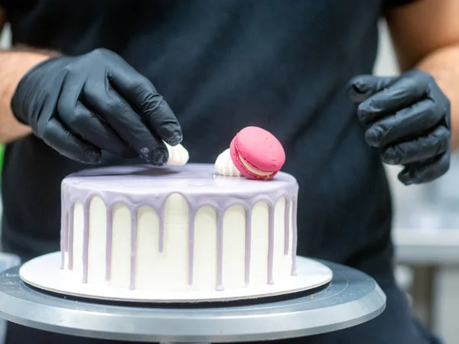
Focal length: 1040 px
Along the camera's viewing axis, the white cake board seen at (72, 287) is eighty centimetres out.
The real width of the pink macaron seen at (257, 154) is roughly five centimetres.
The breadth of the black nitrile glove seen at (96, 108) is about nine centimetres.
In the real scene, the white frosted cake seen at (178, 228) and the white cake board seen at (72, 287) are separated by nine centimetres, point to point.
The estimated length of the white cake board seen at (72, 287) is twenty-four centimetres.
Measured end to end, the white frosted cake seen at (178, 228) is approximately nineteen centimetres.
